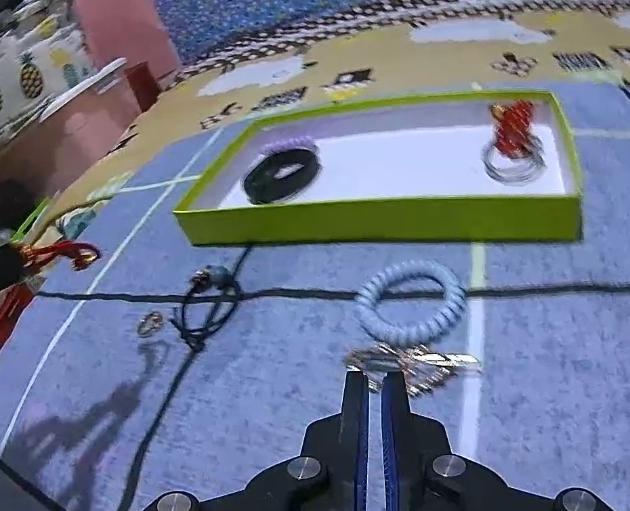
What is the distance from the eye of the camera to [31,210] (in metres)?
1.043

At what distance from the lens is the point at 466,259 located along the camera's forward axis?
0.711ft

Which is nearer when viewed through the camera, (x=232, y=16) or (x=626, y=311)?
(x=626, y=311)

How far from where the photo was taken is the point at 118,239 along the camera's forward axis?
0.380 meters

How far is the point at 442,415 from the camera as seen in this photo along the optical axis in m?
0.156

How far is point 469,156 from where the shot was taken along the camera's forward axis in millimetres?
290

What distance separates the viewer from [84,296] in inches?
12.86

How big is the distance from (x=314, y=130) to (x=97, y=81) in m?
0.986

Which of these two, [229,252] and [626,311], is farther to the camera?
[229,252]

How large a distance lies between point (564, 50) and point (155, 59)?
4.705 feet

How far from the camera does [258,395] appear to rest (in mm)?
195

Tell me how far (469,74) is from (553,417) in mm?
607

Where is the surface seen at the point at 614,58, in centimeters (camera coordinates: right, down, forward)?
(51.0, -36.4, 53.5)

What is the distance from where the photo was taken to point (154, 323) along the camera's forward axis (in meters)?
0.265

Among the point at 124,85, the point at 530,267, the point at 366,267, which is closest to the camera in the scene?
the point at 530,267

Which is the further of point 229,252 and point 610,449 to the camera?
point 229,252

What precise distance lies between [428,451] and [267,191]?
0.852 ft

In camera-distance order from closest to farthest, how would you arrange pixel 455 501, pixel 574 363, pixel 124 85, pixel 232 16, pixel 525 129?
pixel 455 501, pixel 574 363, pixel 525 129, pixel 124 85, pixel 232 16

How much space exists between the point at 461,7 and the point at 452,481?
1284 millimetres

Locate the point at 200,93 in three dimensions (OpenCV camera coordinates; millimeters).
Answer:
(-309, -424, 1008)

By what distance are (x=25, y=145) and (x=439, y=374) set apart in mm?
1239

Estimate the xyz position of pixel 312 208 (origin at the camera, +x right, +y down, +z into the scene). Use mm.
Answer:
(-2, -28, 249)

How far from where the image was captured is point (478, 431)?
0.146 metres
